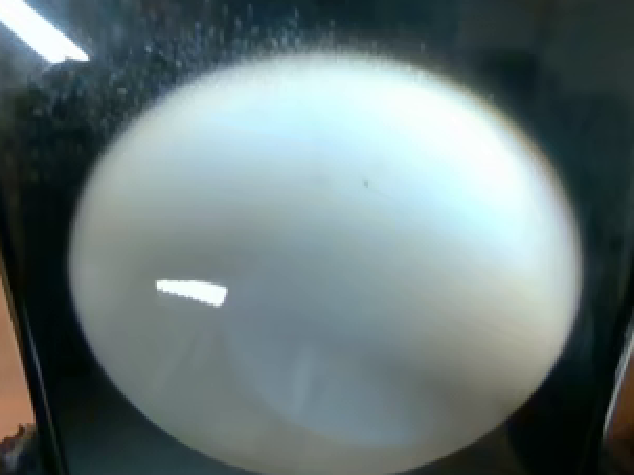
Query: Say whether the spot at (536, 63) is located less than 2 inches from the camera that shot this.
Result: no
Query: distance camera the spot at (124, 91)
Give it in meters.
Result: It's roughly 0.065 meters from the lens.
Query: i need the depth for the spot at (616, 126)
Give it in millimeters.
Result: Estimated at 67 millimeters.
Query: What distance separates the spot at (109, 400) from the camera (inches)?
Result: 3.2 inches or so.
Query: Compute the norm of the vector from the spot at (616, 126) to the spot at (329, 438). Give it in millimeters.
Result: Roughly 48 millimeters.
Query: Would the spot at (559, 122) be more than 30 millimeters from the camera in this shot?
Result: yes
